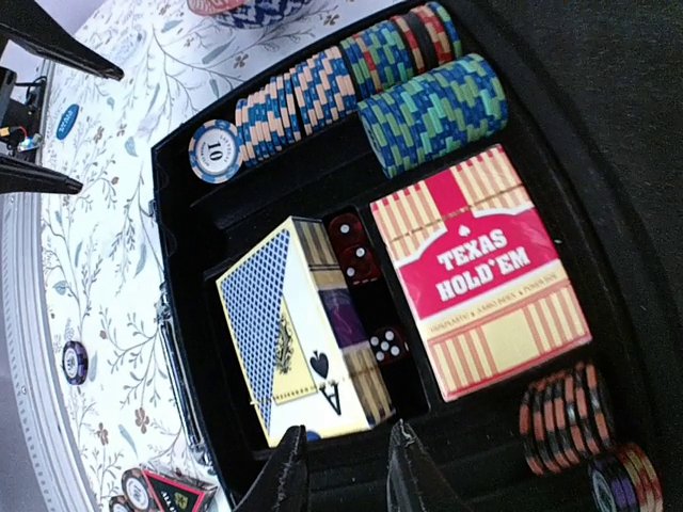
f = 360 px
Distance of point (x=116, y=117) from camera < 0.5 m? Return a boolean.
True
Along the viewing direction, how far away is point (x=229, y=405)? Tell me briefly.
Point (x=229, y=405) has a depth from the camera of 0.166 m.
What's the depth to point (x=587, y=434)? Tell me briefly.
Along the camera's viewing axis, point (x=587, y=434) is 0.098 m out.
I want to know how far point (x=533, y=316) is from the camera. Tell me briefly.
The z-distance from the camera to point (x=533, y=316) is 0.127 m.
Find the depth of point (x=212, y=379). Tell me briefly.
Point (x=212, y=379) has a depth from the camera of 0.167 m.
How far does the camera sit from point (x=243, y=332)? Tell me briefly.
The depth of point (x=243, y=332) is 0.170 m.
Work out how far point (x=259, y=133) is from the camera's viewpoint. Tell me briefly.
The camera sees point (x=259, y=133) at a depth of 0.174 m.
